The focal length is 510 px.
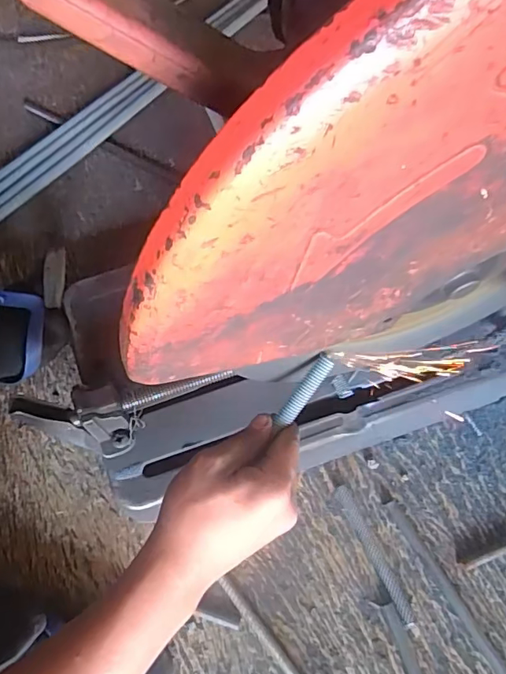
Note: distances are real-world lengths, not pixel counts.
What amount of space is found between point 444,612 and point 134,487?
0.316 m

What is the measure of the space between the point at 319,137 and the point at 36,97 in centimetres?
71.4

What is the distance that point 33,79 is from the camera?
28.84 inches

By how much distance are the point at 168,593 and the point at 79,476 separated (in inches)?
10.67

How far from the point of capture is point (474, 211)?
0.199 m

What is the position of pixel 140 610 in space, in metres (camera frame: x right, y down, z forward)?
(-0.064, 0.156, 0.273)

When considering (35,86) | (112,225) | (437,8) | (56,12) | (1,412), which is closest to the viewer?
(437,8)

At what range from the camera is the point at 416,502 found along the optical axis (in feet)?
1.698

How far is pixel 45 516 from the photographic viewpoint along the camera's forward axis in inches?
19.59

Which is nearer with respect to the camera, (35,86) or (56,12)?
(56,12)

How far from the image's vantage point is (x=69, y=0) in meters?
0.164

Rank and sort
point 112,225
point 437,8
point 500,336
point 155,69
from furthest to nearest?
point 112,225
point 500,336
point 155,69
point 437,8

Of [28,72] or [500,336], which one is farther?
[28,72]

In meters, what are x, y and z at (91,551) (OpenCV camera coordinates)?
(-0.163, 0.217, 0.486)

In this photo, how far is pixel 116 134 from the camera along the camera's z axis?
68.7 centimetres

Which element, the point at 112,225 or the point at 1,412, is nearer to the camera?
the point at 1,412

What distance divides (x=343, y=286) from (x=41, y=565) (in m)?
0.441

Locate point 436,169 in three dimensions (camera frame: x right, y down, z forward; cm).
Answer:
(5.7, -5.2, 17.1)

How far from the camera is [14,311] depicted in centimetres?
52.1

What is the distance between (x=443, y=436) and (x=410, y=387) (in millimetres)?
96

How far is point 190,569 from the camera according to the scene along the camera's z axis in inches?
11.32

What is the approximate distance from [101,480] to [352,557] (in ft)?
0.883

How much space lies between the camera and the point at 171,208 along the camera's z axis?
0.549 feet
